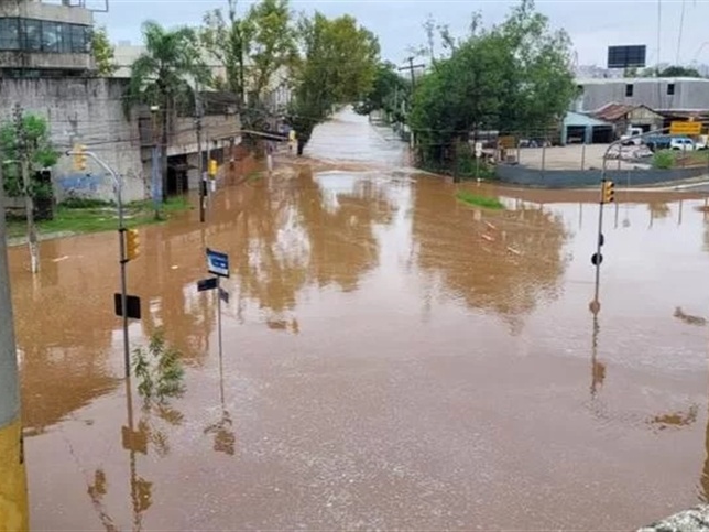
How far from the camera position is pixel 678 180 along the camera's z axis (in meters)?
54.5

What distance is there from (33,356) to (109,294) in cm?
593

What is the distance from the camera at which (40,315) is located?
899 inches

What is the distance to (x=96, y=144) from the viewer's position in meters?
40.4

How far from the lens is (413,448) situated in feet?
45.1

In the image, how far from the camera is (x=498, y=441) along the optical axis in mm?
14073

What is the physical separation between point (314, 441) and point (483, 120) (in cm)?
4483

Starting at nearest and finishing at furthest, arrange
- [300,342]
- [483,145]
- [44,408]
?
[44,408] < [300,342] < [483,145]

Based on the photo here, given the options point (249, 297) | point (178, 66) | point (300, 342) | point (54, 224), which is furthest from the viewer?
point (178, 66)

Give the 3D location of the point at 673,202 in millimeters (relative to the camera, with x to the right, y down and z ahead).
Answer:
(16628, -3332, 47306)

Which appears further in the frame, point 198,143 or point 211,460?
point 198,143

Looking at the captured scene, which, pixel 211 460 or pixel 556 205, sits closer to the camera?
pixel 211 460

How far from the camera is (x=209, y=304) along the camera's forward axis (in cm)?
2382

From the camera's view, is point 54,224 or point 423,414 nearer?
point 423,414

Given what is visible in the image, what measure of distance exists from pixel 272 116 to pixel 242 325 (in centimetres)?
5231

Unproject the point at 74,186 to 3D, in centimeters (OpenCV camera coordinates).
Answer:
(-1222, -346, 3970)

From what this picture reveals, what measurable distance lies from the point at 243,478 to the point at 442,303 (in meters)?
12.0

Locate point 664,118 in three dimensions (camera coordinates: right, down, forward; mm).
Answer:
(24045, -11447, 70355)

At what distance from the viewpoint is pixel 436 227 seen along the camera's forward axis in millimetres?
38323

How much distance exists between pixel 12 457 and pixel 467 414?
7.83m

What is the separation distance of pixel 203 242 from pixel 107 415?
18.9 m

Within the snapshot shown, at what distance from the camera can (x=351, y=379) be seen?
1720cm

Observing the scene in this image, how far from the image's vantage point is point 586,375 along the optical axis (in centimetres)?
1764
